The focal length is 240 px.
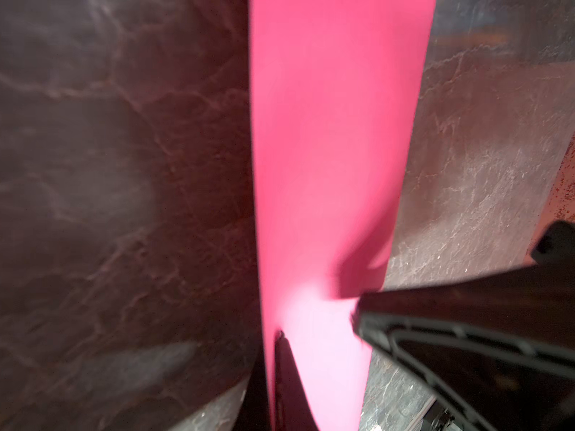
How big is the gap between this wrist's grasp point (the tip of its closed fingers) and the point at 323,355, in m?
0.036

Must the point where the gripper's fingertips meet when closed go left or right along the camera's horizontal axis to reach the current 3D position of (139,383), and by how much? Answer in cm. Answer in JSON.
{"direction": "left", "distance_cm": 3.7}

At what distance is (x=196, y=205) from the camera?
6.3 centimetres

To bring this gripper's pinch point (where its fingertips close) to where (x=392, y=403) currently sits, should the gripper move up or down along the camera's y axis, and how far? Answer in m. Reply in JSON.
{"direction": "down", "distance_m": 0.113}

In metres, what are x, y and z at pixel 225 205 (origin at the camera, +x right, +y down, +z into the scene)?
(-0.018, -0.003, 0.068)

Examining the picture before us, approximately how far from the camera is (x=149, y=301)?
0.062 meters

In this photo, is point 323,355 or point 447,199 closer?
point 323,355

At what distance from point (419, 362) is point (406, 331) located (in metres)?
0.013

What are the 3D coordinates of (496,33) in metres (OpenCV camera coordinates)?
(0.121, -0.099, 0.146)

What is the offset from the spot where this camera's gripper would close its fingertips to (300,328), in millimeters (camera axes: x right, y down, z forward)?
(10, -5, 7)

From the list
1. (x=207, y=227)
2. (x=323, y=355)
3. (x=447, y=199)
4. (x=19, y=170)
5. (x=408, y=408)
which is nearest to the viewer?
(x=19, y=170)

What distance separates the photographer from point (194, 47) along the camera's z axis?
53 millimetres

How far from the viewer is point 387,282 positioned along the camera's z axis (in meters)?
0.150

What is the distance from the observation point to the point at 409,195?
136 mm

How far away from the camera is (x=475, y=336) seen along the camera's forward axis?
8.0 centimetres

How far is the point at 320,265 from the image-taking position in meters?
0.098

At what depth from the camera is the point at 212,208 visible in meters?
0.066

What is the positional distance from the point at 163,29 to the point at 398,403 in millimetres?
316

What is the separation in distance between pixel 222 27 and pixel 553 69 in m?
0.348

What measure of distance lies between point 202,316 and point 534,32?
28.1cm

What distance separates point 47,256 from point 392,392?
0.864 ft

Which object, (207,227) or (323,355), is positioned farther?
(323,355)

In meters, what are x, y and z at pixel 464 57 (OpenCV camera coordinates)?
(0.092, -0.078, 0.131)

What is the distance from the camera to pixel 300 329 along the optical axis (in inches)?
4.01

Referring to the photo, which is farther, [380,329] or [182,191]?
[380,329]

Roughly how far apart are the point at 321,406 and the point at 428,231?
12.0 cm

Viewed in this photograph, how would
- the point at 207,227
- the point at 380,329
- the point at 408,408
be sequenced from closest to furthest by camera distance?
the point at 207,227 → the point at 380,329 → the point at 408,408
